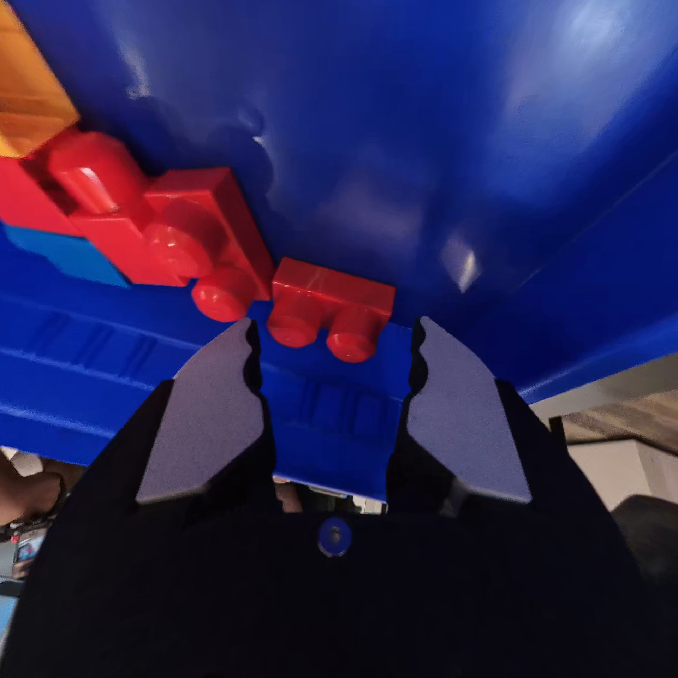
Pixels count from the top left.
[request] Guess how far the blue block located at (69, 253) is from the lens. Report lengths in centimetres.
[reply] 13.6 cm
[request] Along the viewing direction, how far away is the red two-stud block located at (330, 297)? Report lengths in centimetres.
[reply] 14.3 cm
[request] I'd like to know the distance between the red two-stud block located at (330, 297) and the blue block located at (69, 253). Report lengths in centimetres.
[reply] 12.6 cm
